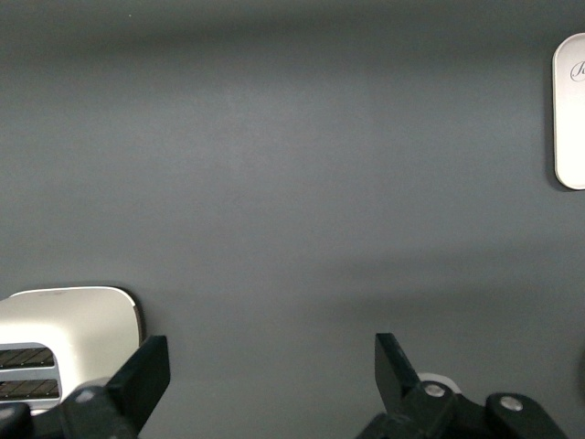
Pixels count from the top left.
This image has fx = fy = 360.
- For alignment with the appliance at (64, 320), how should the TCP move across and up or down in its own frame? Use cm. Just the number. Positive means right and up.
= (-27.9, -8.3)
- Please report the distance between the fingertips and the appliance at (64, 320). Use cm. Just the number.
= 39.6
